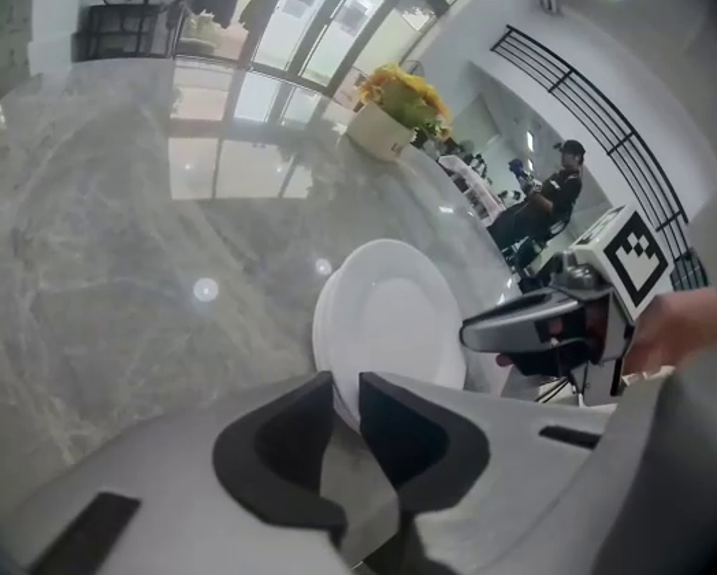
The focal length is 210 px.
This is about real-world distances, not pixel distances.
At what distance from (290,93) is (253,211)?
37.0 centimetres

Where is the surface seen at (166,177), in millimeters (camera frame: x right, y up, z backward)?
(-148, 83, -107)

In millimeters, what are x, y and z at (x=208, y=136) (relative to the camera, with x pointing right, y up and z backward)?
(-152, 154, -147)

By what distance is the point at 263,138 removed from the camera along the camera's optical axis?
0.19m

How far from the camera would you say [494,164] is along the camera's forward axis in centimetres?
528.2

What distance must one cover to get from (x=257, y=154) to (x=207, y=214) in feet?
0.34

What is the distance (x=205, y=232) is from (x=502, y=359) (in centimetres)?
28.4

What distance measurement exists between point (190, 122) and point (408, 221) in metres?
0.31

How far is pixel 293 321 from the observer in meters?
0.13

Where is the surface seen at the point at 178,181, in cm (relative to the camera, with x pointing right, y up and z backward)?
(-14.0, 8.1, -11.4)

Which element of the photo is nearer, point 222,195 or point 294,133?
point 222,195

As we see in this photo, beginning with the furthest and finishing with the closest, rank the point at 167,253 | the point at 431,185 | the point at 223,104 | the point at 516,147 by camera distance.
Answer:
the point at 516,147 → the point at 431,185 → the point at 223,104 → the point at 167,253

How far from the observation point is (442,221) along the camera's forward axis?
39.2cm

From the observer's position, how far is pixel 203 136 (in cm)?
14.2

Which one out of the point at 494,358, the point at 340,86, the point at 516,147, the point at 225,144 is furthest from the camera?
the point at 516,147

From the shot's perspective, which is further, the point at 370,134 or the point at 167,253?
the point at 370,134

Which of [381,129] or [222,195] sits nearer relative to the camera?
[222,195]

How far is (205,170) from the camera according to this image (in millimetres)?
133

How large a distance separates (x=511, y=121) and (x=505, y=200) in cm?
221.3

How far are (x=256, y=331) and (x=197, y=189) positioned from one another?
4.78 inches

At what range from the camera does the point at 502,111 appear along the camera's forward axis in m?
3.69

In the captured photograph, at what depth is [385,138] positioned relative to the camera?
308 millimetres

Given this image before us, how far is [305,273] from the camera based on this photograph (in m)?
0.15
